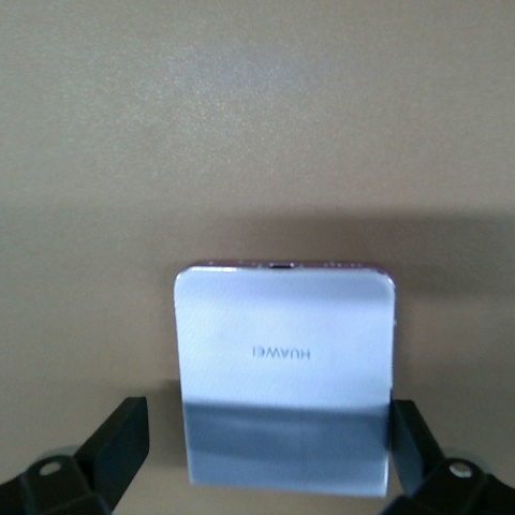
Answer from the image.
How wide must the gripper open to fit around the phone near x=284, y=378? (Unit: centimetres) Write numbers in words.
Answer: Seven centimetres
